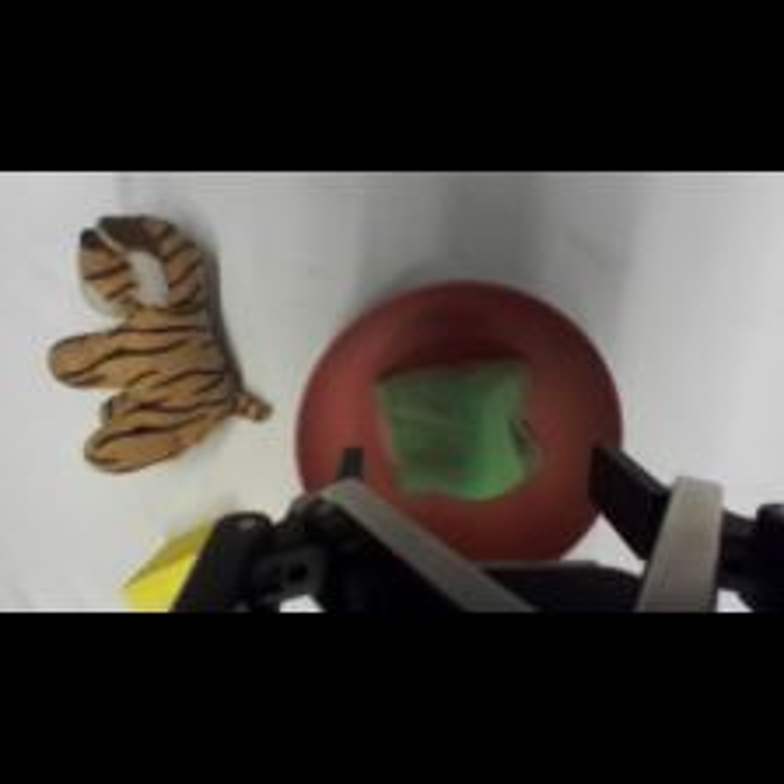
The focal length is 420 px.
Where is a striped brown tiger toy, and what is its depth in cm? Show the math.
Pixel: (166, 362)
Opposite edges: (90, 233), (183, 448)
Size in pixels = √((183 − 90)² + (448 − 233)²) = 234 px
Actual size ≈ 12.0 cm
Distance from the camera = focal length × actual size / size in pixels = 420 × 12.0 / 234 = 21.5 cm
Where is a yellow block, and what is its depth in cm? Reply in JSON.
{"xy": [155, 589], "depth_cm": 24.9}
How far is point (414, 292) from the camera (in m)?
0.209
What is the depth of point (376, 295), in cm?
26.5
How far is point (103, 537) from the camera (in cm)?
29.9
